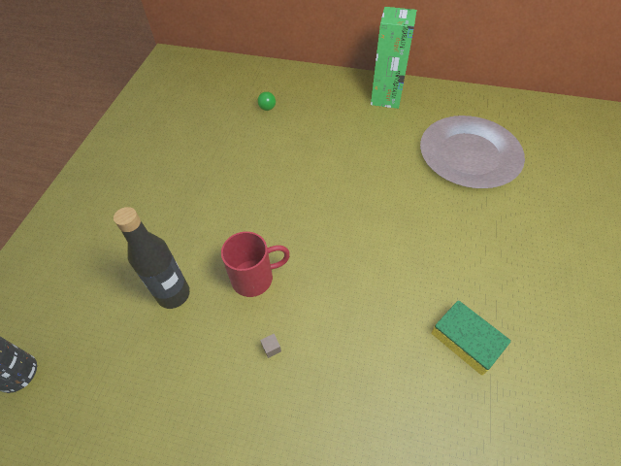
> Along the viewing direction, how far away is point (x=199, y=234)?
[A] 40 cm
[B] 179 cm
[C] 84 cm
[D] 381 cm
C
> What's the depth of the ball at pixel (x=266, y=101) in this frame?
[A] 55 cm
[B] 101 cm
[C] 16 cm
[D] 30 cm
B
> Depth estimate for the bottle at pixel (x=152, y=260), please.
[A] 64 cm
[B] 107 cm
A
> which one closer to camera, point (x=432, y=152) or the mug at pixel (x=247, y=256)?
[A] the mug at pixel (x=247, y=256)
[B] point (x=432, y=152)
A
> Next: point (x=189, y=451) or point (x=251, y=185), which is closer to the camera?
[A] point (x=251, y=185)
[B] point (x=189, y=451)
B
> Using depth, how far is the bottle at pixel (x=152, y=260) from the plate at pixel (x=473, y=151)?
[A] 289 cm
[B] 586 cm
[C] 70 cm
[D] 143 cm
C
